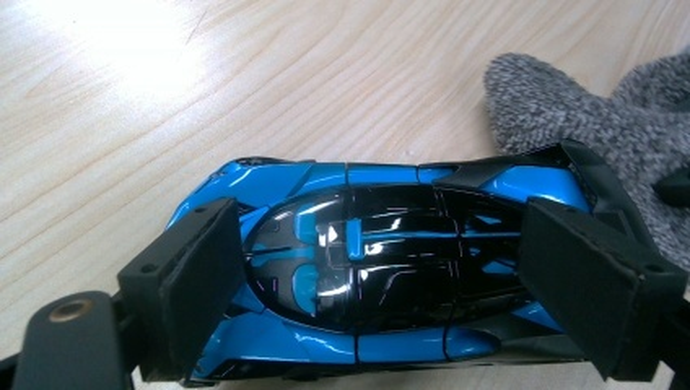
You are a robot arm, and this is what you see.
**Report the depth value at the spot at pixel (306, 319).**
3.8in

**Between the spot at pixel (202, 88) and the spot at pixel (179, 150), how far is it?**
1.4in

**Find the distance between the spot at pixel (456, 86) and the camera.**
6.9in

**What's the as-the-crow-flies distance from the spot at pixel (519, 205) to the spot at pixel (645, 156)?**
2.7in

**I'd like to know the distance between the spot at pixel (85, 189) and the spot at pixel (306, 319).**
4.1in

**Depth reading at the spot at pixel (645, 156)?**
5.0in

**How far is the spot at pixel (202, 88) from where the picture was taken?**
6.4in

